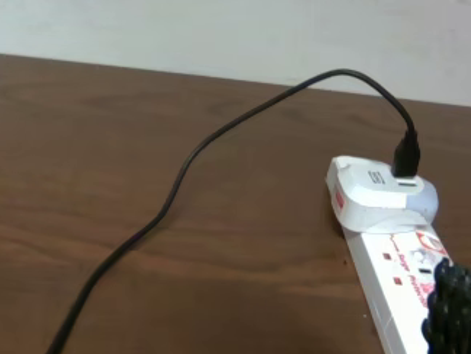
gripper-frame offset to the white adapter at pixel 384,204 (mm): 134 to the right / 98 down / 209 forward
